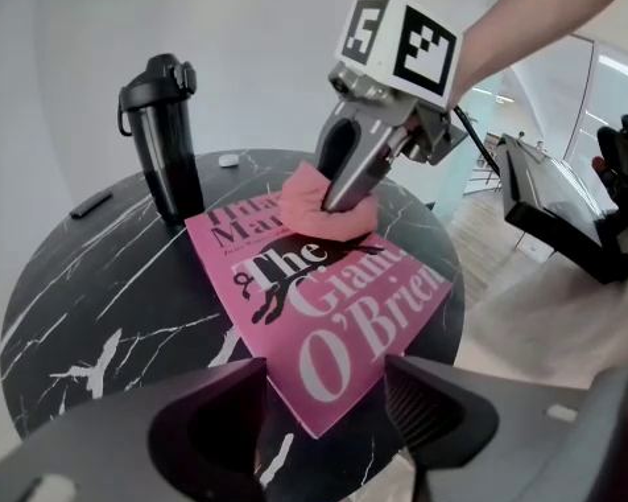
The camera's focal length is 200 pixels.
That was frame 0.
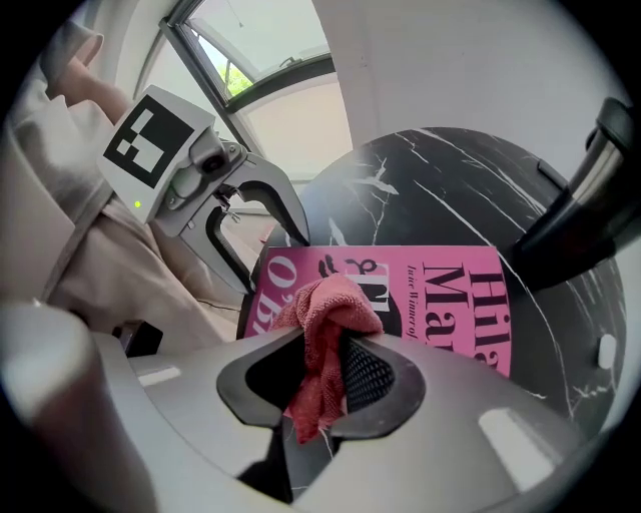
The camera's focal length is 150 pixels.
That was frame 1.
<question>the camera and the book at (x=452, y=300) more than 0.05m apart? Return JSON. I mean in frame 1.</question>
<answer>{"result": true}</answer>
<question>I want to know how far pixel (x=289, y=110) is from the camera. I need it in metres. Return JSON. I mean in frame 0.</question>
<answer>{"result_m": 0.746}</answer>
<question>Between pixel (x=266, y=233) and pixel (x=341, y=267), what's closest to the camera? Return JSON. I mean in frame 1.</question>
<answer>{"result": "pixel (x=341, y=267)"}</answer>
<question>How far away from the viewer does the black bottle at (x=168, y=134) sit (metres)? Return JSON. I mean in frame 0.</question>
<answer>{"result_m": 0.190}</answer>
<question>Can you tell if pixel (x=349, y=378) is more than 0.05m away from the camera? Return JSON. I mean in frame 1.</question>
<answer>{"result": true}</answer>
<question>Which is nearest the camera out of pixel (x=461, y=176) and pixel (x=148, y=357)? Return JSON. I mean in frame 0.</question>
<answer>{"result": "pixel (x=148, y=357)"}</answer>
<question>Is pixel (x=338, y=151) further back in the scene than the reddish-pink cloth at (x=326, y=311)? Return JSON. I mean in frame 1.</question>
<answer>{"result": true}</answer>
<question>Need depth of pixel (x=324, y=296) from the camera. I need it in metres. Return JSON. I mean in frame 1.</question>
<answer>{"result_m": 0.093}</answer>
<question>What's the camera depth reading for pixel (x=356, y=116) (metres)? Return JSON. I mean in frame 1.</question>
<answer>{"result_m": 0.448}</answer>
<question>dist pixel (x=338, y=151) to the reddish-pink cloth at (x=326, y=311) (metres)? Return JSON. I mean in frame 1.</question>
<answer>{"result_m": 1.165}</answer>
